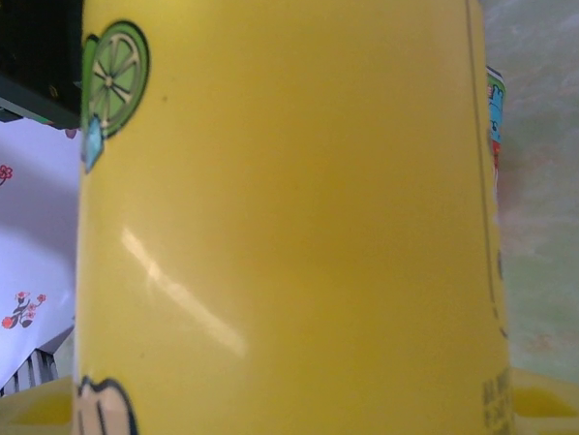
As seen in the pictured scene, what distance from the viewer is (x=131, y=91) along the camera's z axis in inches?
2.07

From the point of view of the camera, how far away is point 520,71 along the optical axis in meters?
0.354

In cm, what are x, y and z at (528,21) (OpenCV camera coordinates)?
(24.7, -20.3, 39.0)

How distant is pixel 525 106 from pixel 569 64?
2.04 inches

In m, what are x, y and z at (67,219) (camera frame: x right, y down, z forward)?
(-0.361, 0.003, 0.606)

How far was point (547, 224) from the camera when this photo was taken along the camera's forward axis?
0.833 ft

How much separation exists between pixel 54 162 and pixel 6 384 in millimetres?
368

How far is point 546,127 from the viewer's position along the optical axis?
0.300 meters

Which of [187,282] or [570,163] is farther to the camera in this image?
[570,163]

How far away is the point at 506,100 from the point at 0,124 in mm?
638

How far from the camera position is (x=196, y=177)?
0.050 meters

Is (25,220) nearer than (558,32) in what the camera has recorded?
No

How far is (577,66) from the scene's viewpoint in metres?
0.319

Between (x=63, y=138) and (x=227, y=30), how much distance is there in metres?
0.640

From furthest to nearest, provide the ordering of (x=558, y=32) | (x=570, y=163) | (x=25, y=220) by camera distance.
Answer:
(x=25, y=220) > (x=558, y=32) > (x=570, y=163)

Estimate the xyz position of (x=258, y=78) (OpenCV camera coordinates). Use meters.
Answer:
(-0.004, -0.018, 0.050)

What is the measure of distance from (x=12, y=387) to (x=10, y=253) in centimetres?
21.1

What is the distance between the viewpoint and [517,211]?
0.891 feet

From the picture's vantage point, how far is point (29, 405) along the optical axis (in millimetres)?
65

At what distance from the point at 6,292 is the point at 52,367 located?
0.138 m

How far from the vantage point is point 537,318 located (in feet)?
0.734

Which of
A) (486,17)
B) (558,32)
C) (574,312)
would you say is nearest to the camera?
(574,312)

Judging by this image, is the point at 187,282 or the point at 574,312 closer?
the point at 187,282
